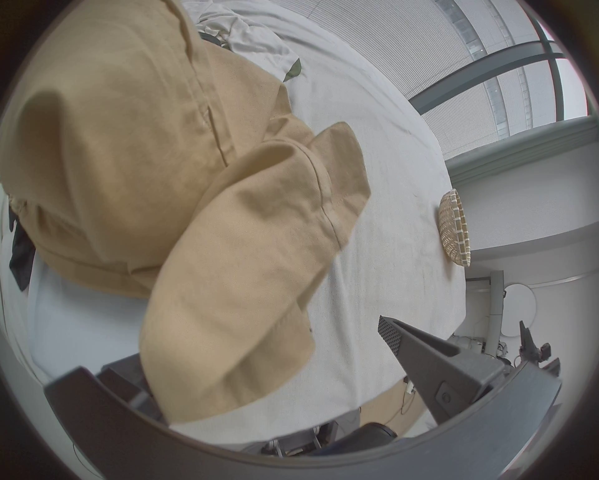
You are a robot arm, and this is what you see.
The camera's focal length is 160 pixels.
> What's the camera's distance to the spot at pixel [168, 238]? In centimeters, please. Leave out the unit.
6.4
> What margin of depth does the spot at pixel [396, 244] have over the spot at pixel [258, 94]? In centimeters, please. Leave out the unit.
15.8
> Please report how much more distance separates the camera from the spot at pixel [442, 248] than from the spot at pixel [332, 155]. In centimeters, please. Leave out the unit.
30.7
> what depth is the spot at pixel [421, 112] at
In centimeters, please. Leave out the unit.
83.6
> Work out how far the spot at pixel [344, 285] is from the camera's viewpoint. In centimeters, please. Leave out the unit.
20.1
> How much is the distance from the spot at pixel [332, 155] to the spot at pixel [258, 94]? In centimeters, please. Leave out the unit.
10.0
